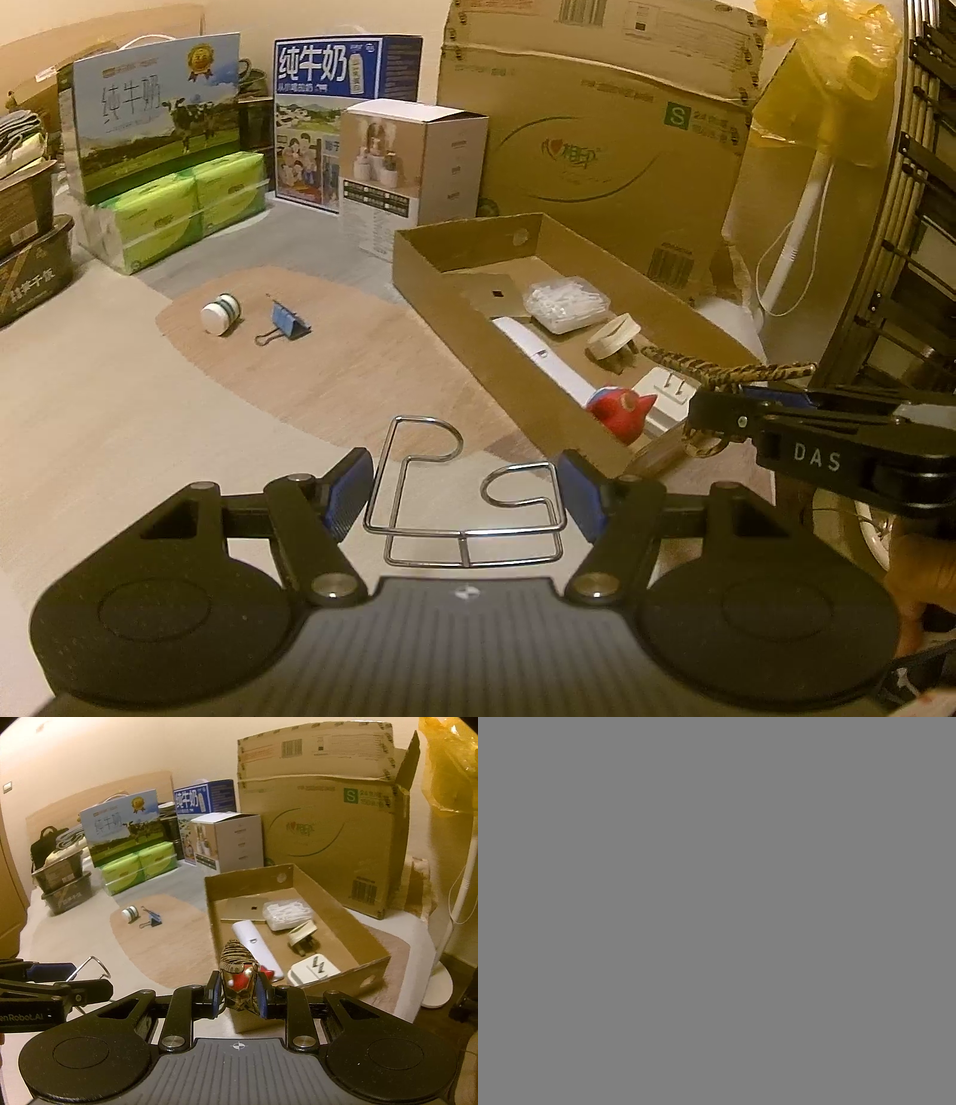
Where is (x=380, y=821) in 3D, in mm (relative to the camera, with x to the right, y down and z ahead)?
(249, -177, 302)

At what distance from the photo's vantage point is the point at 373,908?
394 millimetres

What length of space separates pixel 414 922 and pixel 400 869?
14.6 cm

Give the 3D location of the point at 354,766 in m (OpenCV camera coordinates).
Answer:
(0.206, -0.278, 0.282)

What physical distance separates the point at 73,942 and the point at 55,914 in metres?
0.280

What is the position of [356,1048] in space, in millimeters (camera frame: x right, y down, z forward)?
(33, 35, 49)

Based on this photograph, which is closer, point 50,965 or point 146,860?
point 50,965

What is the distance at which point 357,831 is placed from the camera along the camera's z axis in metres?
0.346

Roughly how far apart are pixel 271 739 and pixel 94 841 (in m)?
0.590

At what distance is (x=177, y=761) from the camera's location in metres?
1.492

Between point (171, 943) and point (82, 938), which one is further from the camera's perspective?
point (82, 938)

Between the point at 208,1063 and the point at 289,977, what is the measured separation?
0.852ft

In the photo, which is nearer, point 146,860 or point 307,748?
point 307,748

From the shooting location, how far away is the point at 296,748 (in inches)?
13.58

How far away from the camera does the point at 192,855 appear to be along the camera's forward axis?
739 millimetres

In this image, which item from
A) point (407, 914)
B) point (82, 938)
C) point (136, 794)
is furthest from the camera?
point (136, 794)

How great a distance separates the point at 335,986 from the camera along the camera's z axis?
0.762ft

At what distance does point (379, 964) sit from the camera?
234 mm

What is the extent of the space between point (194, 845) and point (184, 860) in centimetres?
26.5

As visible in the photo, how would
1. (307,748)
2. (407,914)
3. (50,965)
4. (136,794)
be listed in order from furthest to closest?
(136,794), (407,914), (307,748), (50,965)

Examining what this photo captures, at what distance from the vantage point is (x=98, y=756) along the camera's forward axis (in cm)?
115.2

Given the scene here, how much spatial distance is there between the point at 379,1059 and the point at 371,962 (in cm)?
22.2

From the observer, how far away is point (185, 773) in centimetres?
151.9
